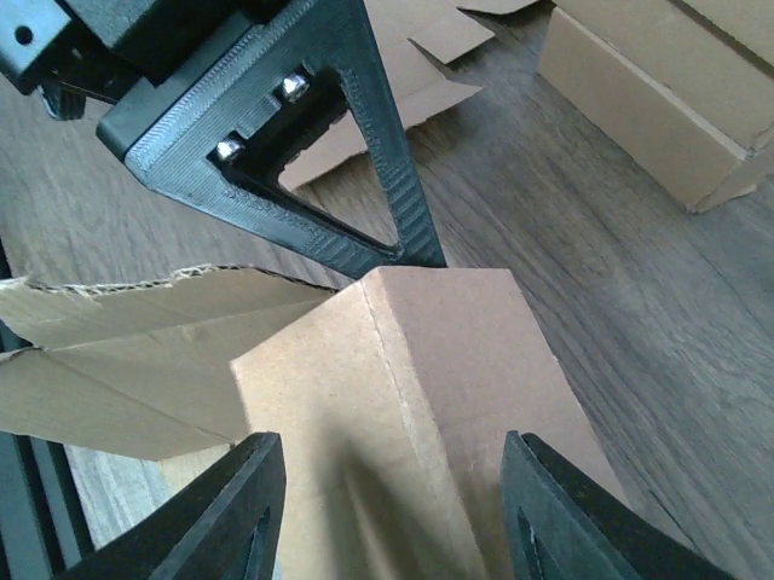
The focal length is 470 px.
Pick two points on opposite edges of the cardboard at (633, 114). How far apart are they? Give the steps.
True span ≈ 19.3 cm
Endpoints: (542, 54), (748, 191)
Span in pixels = √((748 − 542)² + (191 − 54)²) = 247 px
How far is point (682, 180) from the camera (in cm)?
34.2
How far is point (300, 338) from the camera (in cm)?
11.9
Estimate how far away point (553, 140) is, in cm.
38.5
